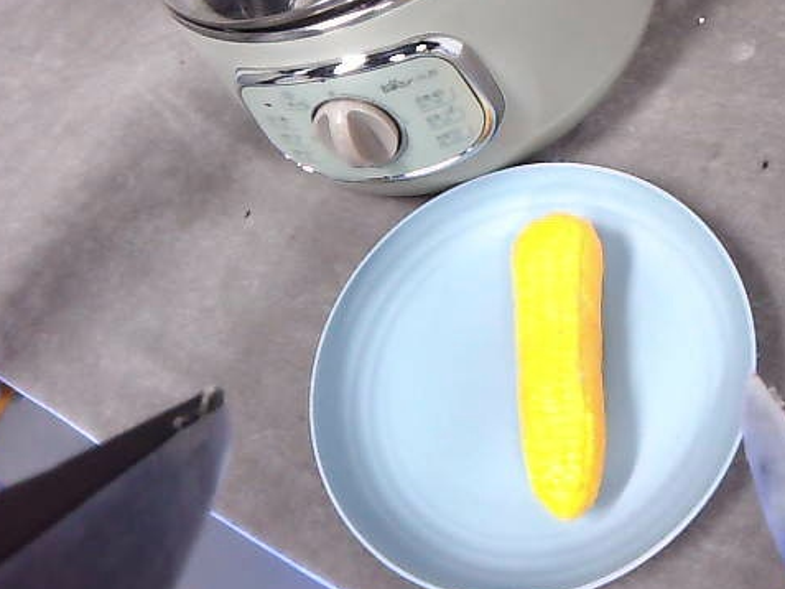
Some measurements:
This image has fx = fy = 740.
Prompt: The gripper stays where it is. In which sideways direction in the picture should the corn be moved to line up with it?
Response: Left

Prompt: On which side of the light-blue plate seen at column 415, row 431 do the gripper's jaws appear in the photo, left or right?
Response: Right

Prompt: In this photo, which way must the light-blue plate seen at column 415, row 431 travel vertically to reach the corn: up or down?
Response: Up

